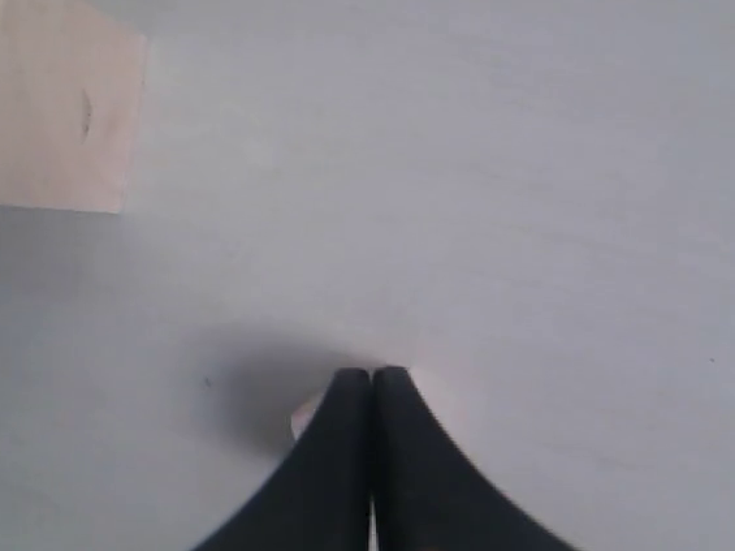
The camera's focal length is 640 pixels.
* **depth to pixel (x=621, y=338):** 24.0 centimeters
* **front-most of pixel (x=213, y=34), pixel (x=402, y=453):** Pixel (x=402, y=453)
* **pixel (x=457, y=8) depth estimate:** 24.6 centimeters
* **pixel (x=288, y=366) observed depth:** 27.3 centimeters
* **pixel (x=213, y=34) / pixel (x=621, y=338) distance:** 20.6 centimeters
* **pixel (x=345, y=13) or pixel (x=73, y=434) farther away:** Pixel (x=73, y=434)
